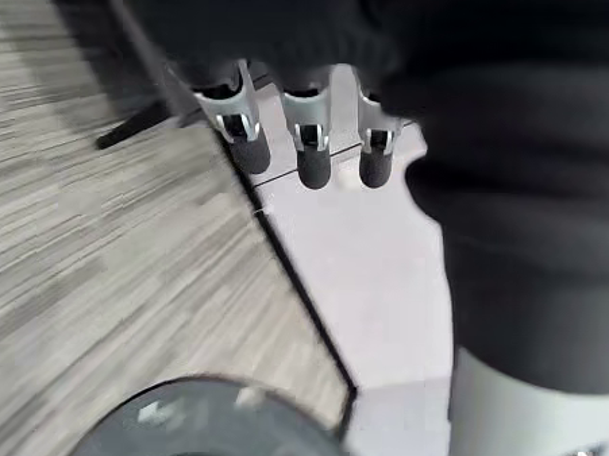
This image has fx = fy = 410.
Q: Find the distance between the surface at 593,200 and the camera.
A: 5 cm.
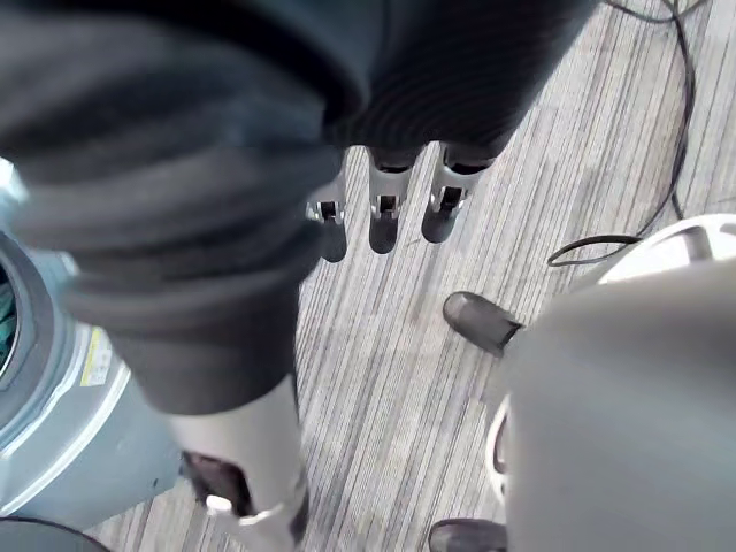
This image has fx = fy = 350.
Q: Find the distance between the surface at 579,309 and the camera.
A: 14 cm.
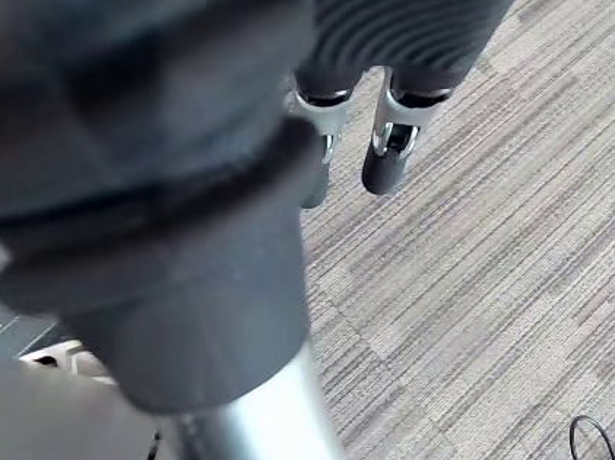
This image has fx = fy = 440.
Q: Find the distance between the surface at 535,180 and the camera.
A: 72 cm.
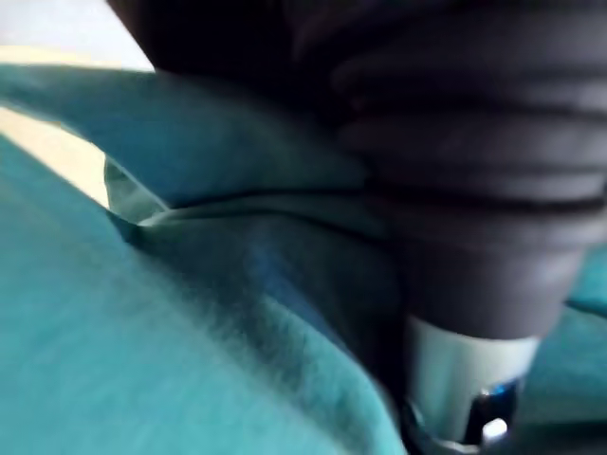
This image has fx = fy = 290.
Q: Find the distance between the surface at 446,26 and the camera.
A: 7 cm.
